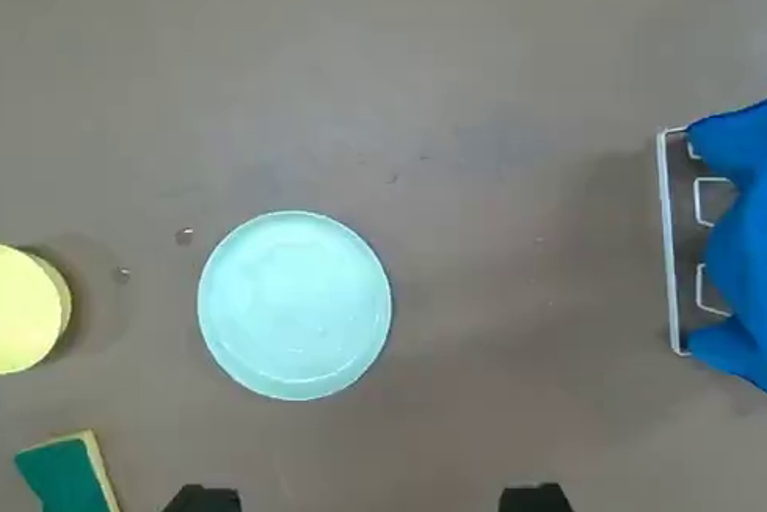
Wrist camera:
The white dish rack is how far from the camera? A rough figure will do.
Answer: Approx. 24 inches.
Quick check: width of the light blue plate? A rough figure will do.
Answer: Approx. 7 inches.
